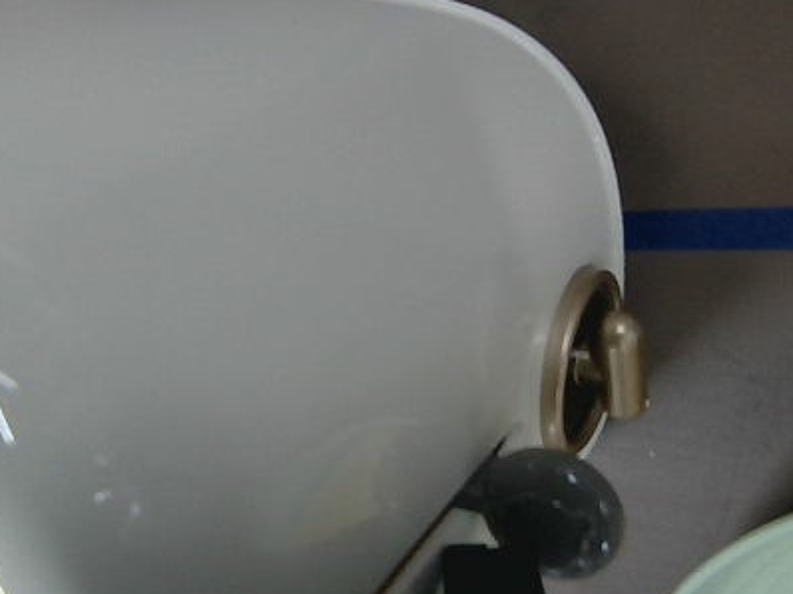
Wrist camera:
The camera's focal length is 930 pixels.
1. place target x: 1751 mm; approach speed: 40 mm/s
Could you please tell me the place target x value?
1751 mm
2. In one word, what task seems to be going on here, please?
Manipulation
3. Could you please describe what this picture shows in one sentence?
A close-up view of a glossy white object with a rounded corner, a brass-coloured fitting and a dark round knob on its edge, resting on a grey-brown surface with a strip of blue tape.
